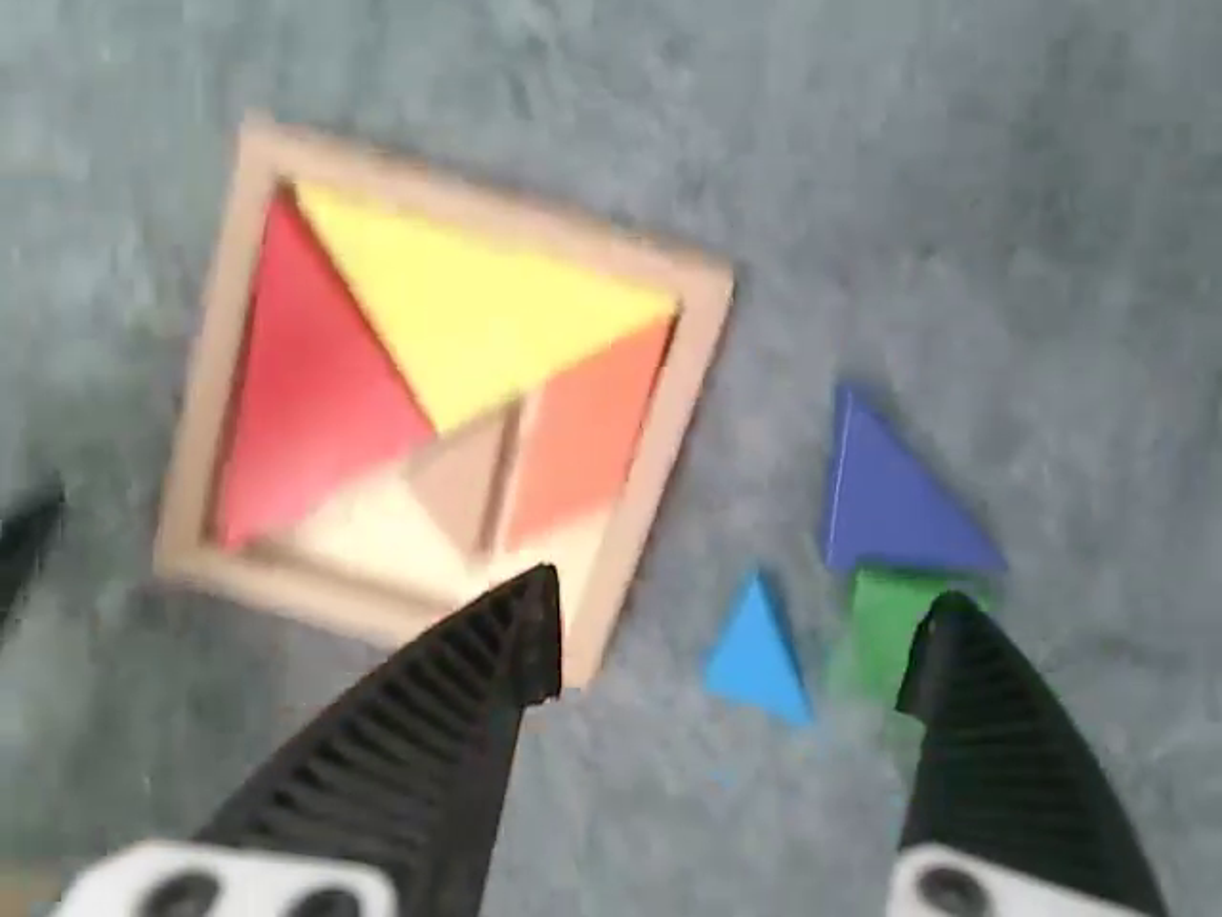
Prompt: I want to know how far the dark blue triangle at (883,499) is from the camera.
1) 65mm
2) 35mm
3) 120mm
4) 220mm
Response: 4)

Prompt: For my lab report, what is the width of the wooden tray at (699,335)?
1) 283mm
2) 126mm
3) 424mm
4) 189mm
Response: 2)

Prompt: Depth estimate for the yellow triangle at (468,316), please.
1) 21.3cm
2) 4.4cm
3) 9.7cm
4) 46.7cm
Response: 1)

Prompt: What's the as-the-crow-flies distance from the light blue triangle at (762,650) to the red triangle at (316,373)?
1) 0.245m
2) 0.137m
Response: 2)

